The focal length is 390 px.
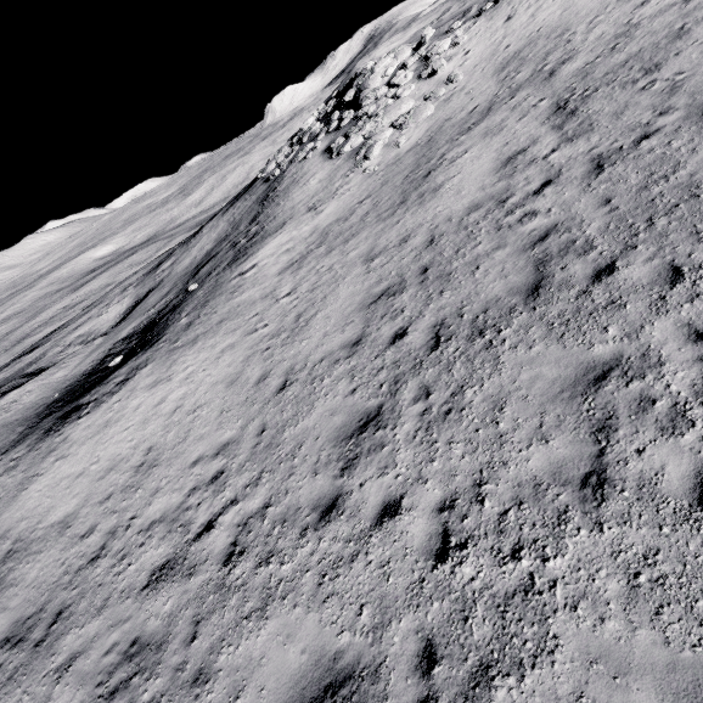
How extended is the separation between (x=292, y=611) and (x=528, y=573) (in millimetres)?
3525

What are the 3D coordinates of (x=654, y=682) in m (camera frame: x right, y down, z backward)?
(2.92, 3.21, -3.79)

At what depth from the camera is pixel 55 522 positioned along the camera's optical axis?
34.4 feet

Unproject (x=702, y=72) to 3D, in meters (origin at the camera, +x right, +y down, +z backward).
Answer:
(8.46, -6.74, -9.92)

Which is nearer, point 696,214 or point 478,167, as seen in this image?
point 696,214

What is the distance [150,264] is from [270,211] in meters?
33.4

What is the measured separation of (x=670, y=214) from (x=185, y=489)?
11.7 m

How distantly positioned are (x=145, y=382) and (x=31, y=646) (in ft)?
26.2

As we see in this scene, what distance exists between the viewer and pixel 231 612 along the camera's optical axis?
6.36 metres

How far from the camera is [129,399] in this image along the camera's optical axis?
13.5 meters

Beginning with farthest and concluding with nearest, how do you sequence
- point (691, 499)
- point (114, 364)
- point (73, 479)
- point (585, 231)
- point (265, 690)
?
point (114, 364)
point (73, 479)
point (585, 231)
point (265, 690)
point (691, 499)

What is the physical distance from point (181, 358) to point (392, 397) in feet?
30.2

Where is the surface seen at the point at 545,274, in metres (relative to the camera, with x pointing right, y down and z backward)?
(3.96, -1.57, -8.19)

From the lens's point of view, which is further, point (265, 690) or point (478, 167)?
point (478, 167)

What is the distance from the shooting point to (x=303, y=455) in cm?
805

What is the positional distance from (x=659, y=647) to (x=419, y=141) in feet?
55.9

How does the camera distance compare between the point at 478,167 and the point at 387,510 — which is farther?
the point at 478,167

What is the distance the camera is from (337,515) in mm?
6719

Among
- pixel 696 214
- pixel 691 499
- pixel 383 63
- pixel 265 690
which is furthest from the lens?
pixel 383 63

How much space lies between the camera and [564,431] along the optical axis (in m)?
5.85

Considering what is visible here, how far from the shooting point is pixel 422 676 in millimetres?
4621

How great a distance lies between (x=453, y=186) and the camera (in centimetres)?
1255

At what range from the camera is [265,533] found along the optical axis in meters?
7.17
